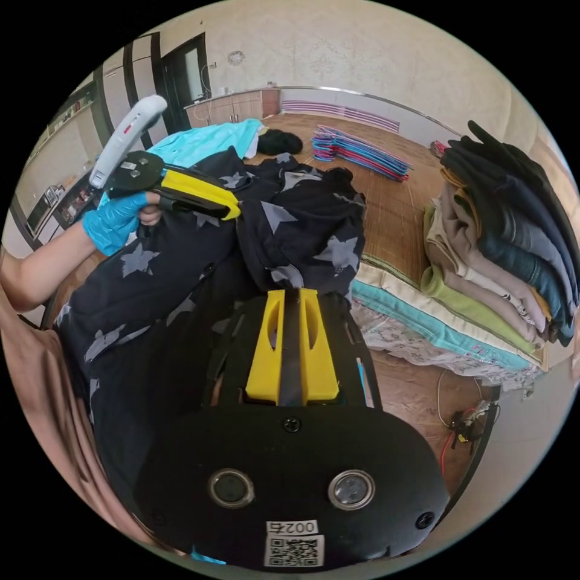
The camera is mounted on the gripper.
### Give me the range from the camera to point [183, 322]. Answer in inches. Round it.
8 in from the camera.

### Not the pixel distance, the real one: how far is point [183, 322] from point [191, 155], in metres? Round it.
I'd say 0.54 m.

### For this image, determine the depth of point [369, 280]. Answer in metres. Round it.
0.26 m from the camera.

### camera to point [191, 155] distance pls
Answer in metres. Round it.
Somewhere near 0.37 m.

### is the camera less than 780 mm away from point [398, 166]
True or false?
True.

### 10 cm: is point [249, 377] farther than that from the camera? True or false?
False.

